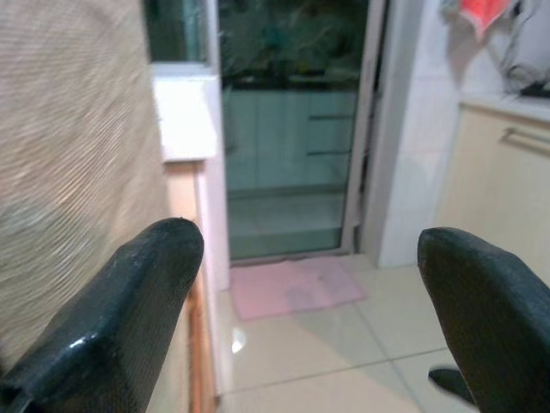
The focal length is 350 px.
Please tell me the depth of the spot at (206, 61) as seen from the camera. 42.1 in
What is the direct line distance between the spot at (6, 343) and the cloth at (69, 173)? 2.1 in
Depth check: which is nearer the camera, the spot at (198, 64) or the spot at (125, 215)? the spot at (125, 215)
